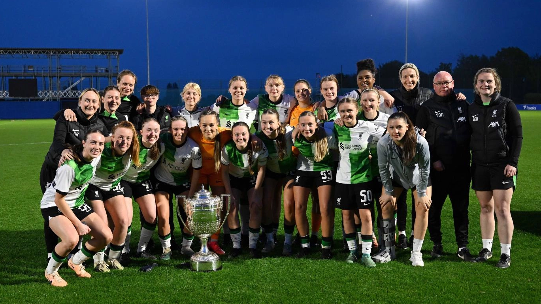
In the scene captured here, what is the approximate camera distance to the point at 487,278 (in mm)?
3951

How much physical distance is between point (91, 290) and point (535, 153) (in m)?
11.6

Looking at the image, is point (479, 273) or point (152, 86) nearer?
point (479, 273)

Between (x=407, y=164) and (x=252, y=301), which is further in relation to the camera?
(x=407, y=164)

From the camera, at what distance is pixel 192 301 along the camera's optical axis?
3.58 metres

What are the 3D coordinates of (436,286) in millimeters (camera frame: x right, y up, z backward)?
(1347, -1088, -3801)

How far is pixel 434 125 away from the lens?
461 centimetres

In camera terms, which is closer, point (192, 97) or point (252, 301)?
point (252, 301)

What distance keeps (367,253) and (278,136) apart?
1.43 meters

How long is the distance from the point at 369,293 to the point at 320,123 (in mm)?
1945

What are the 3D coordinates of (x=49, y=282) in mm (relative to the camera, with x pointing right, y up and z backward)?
(-1892, -1122, -4043)

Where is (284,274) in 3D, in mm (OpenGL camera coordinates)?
(123, -1086, -4158)

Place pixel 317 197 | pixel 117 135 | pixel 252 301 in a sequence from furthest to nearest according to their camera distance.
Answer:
pixel 317 197 > pixel 117 135 > pixel 252 301

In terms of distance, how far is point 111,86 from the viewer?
4.83 meters

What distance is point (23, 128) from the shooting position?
23574 mm

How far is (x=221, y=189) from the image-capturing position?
488cm

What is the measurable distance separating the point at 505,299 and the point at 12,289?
389 cm

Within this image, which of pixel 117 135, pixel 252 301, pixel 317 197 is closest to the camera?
pixel 252 301

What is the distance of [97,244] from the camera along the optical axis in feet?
13.5

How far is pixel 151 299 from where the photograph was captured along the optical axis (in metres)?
3.63

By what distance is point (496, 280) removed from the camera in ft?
12.8

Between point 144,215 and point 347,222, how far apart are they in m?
2.00

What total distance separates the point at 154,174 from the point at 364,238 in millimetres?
2200
